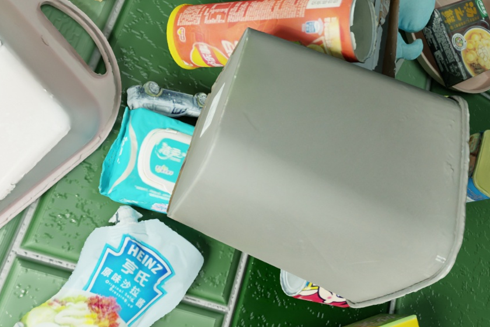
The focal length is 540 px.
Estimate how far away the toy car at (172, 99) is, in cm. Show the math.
Endpoints: (126, 92), (203, 106)
True size ≈ 8.4 cm
Apparent size = √((203 - 126)² + (106 - 92)²) = 78 px
Depth = focal length × true size / apparent size = 540 × 8.4 / 78 = 58.2 cm
